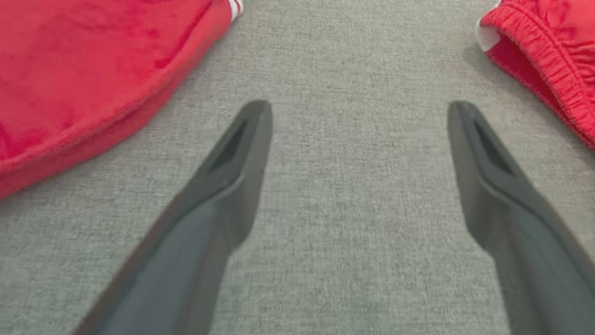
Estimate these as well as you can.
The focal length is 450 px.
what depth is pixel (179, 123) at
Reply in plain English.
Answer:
The depth of pixel (179, 123) is 19.1cm.
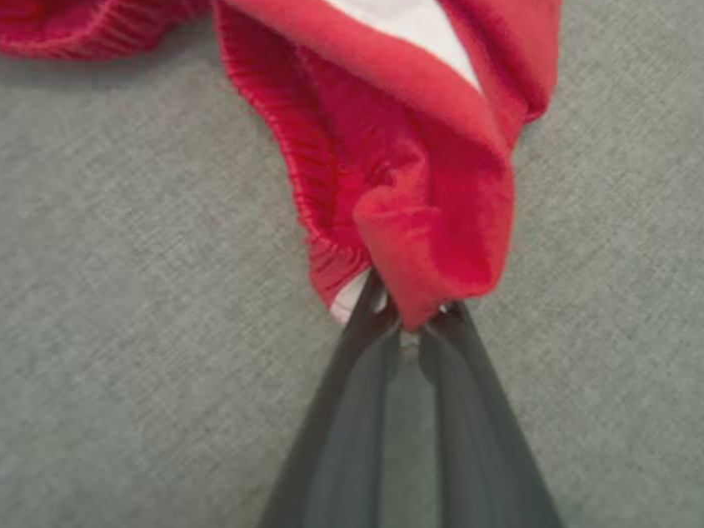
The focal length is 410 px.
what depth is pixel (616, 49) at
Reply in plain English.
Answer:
The depth of pixel (616, 49) is 10.7cm.
